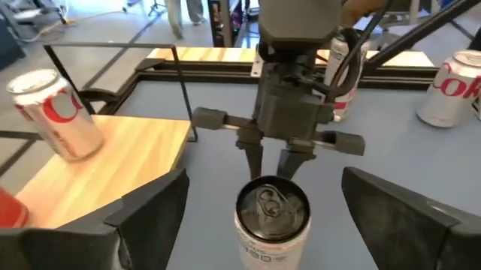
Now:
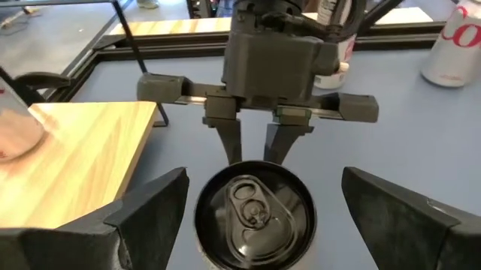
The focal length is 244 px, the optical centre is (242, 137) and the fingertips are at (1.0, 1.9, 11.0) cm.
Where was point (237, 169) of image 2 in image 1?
[262, 180]
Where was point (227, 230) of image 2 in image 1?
[255, 216]
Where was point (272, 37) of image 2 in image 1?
[290, 98]
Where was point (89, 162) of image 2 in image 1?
[138, 166]
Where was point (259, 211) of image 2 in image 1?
[276, 207]
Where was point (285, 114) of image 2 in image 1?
[296, 143]
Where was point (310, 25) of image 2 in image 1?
[317, 85]
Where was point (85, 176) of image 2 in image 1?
[135, 177]
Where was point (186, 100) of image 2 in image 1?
[223, 127]
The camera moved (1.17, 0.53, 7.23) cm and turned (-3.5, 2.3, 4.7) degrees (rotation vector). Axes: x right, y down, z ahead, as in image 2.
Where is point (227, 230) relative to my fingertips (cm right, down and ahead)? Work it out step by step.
Match in image 1: (255, 216)
Lens distortion: small
Corrected for the turn = (255, 216) rotated by (3.5, -2.3, -4.7) degrees = (251, 199)
Shift in y = 199 - 230 = -31 px
Pixels from centre = 199 - 137 = 62 px
Depth = (focal length × move down - pixels from centre × move ahead) / shift = (244 × 0.53 - 62 × 7.23) / (-31) = (129.32 - 448.26) / (-31) = -318.94 / (-31) = 10.3 cm
Right of the camera = (x - centre x) × depth / focal length = (227 - 242) × 10.3 / 244 = -0.6 cm
Down from the camera = (y - centre y) × depth / focal length = (230 - 137) × 10.3 / 244 = 3.9 cm
From the fingertips = (right, down, depth) - fingertips = (-0.6, 3.9, 10.3) - (1.0, 1.9, 11.0) = (-1.6, 2.0, -0.7) cm
Would the fingertips close on that exact spot? maybe
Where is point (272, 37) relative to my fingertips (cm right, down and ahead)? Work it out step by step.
Match in image 1: (290, 98)
Lens distortion: small
Corrected for the turn = (290, 98) rotated by (3.5, -2.3, -4.7) degrees = (276, 79)
Shift in y = 79 - 37 = 42 px
Pixels from centre = 79 - 137 = -58 px
Depth = (focal length × move down - pixels from centre × move ahead) / shift = (244 × 0.53 - (-58) × 7.23) / 42 = (129.32 - (-419.34)) / 42 = 548.66 / 42 = 13.1 cm
Right of the camera = (x - centre x) × depth / focal length = (272 - 242) × 13.1 / 244 = 1.6 cm
Down from the camera = (y - centre y) × depth / focal length = (37 - 137) × 13.1 / 244 = -5.4 cm
From the fingertips = (right, down, depth) - fingertips = (1.6, -5.4, 13.1) - (1.0, 1.9, 11.0) = (0.6, -7.3, 2.1) cm
Would the fingertips close on that exact spot? no
